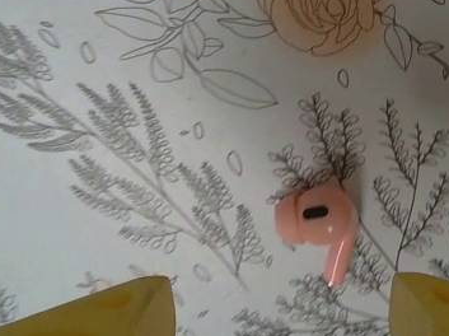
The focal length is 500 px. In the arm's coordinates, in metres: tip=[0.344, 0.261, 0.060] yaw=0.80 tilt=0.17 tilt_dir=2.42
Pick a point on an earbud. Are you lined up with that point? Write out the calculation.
Earbud: at (318, 215)
Spot straight below the gripper: (280, 199)
Offset right in the image ≈ 0.009 m
Offset up in the image ≈ 0.001 m
Image right, in the arm's axes = (cos(yaw), sin(yaw)) = (cos(0.80), sin(0.80)) = (0.697, 0.717)
Image up, in the arm's axes = (-sin(yaw), cos(yaw)) = (-0.717, 0.697)
Move = offset right · image right + offset up · image up = 0.009 · (0.697, 0.717) + 0.001 · (-0.717, 0.697) = (0.006, 0.007) m
New position = tip + move = (0.344, 0.261) + (0.006, 0.007) = (0.350, 0.268) m
Length of the move = √(0.006² + 0.007²) = 0.009 m
Lined up (within 0.02 m)? 0.009 < 0.02, so yes
